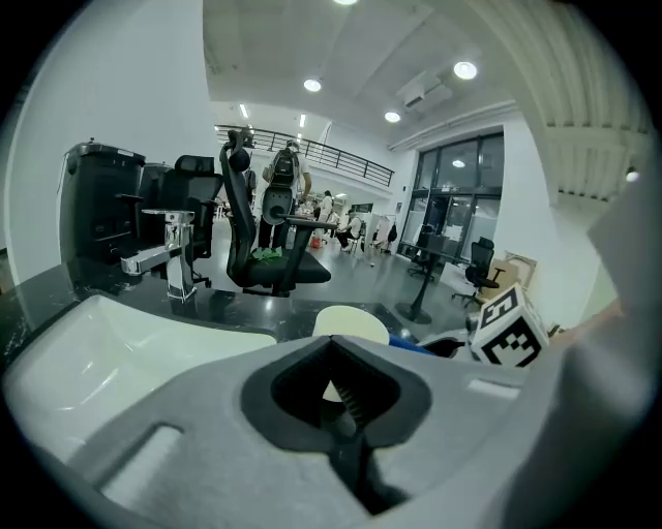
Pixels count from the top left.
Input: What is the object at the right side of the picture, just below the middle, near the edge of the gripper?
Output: It is a white cube with black square marker patterns on its faces.
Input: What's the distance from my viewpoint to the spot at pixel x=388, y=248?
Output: 18.7 feet.
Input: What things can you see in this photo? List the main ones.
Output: I can see a sink with a metal faucet, a dark countertop, office chairs, large black bins or cabinets, a pale round object, a cube with black-and-white markers, people, a railing and tall windows.
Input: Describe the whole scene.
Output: A gripper is held over a dark counter with a white sink and a metal faucet, close to a pale round object. Behind the counter is a bright, high-ceilinged room with black office chairs, a small table and several people in the background. There is an upper level with a dark railing, and tall dark-framed windows on the right.
